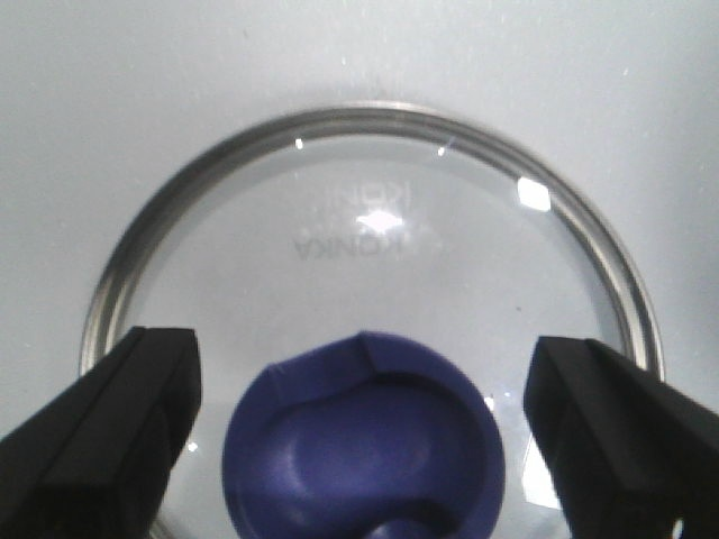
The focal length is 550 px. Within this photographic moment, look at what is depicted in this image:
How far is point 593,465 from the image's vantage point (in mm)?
78

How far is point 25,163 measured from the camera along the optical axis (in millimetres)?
181

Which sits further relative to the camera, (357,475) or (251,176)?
(251,176)

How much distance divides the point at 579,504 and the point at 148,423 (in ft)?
0.210

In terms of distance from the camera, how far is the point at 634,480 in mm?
72

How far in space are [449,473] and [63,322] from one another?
0.134m

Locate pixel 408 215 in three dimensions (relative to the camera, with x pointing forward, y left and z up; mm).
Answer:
(175, -15, 9)

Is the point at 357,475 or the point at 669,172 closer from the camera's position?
the point at 357,475

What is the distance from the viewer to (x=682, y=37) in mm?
169

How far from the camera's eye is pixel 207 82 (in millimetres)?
176

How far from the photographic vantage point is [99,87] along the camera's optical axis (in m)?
0.178

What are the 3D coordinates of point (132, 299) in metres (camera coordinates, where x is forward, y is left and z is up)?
(0.181, 0.075, -0.018)

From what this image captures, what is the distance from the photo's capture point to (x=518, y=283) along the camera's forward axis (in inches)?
6.87

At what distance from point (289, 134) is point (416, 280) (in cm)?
6.2

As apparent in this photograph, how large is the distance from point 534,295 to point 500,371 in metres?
0.026

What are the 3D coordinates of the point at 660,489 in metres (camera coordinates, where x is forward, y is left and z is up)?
(0.071, -0.038, -0.031)

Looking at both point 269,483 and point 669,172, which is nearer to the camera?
point 269,483

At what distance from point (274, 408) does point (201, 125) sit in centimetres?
9.8

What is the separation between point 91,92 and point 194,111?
0.111 feet

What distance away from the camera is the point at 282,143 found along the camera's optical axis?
17.6cm

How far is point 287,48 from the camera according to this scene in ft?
0.573
